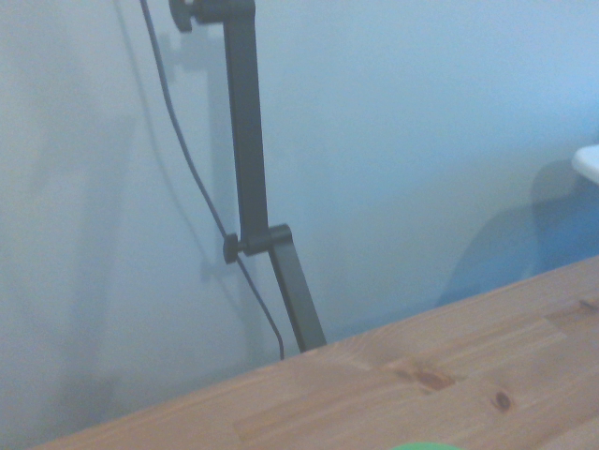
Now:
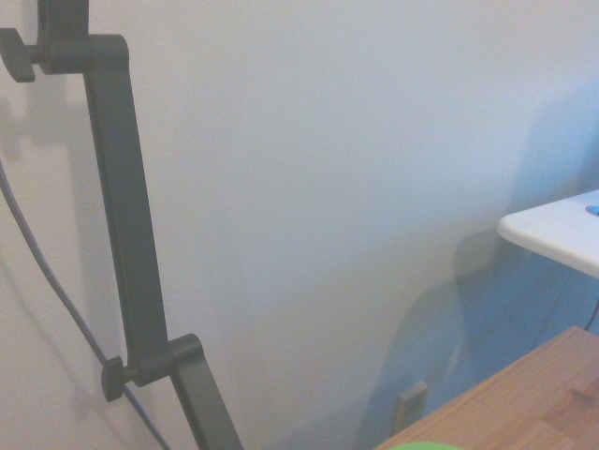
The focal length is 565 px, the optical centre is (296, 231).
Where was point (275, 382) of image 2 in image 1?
[353, 273]
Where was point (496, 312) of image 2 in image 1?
[573, 239]
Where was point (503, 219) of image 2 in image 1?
[578, 152]
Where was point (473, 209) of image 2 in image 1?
[556, 140]
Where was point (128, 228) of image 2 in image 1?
[246, 144]
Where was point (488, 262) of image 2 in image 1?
[568, 191]
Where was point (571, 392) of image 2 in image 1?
[580, 300]
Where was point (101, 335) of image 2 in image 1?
[222, 219]
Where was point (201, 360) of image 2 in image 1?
[290, 244]
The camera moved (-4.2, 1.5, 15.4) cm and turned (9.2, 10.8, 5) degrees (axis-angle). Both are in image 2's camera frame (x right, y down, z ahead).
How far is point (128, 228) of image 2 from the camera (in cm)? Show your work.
In image 1: (246, 144)
Lens distortion: small
Corrected for the turn = (246, 144) rotated by (-9.2, -10.8, -5) degrees = (133, 244)
Disparity in y = 244 - 228 = 16 px
Pixels from centre = 244 - 231 = 13 px
Depth = (focal length * move down - pixels from centre * move ahead) / disparity = (565 * 1.5 - 13 * 15.4) / 16 = (847.5 - 200.2) / 16 = 647.3 / 16 = 40.5 cm
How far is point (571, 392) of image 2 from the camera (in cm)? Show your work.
In image 1: (580, 300)
Lens distortion: small
Corrected for the turn = (580, 300) rotated by (-9.2, -10.8, -5) degrees = (471, 366)
Disparity in x = 471 - 571 = -100 px
Pixels from centre = 471 - 296 = 175 px
Depth = (focal length * move right - pixels from centre * move ahead) / disparity = (565 * (-4.2) - 175 * 15.4) / (-100) = (-2373 - 2695) / (-100) = -5068 / (-100) = 50.7 cm
